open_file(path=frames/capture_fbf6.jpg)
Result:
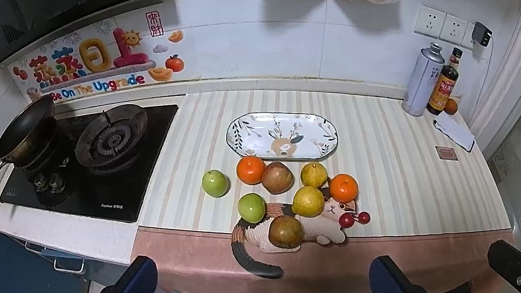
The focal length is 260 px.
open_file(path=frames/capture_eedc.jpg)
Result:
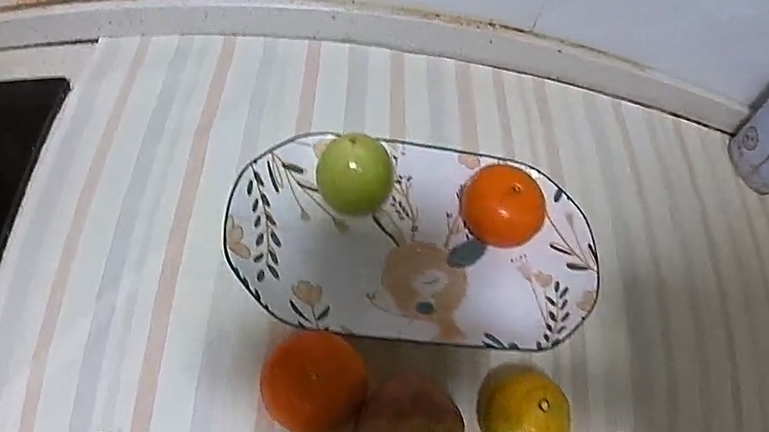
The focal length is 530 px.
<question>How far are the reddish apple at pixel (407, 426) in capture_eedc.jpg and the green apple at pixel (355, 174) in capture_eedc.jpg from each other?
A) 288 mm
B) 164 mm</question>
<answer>B) 164 mm</answer>
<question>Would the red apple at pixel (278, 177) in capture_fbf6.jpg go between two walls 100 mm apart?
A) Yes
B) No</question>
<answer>A) Yes</answer>
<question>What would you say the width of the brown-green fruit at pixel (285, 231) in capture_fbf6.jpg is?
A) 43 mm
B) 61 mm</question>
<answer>B) 61 mm</answer>
